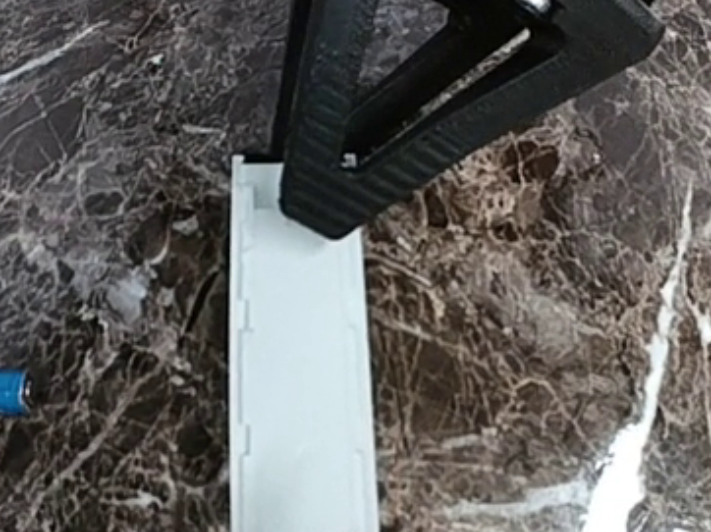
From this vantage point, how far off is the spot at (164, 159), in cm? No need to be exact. The spot at (164, 159) sits about 18cm away.
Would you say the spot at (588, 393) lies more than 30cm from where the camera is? no
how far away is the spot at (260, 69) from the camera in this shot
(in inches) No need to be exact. Approximately 8in.
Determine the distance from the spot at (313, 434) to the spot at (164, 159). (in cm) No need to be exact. About 9cm.
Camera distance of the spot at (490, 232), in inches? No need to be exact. It's roughly 7in from the lens.
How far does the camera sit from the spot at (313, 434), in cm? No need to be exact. 13cm or so.
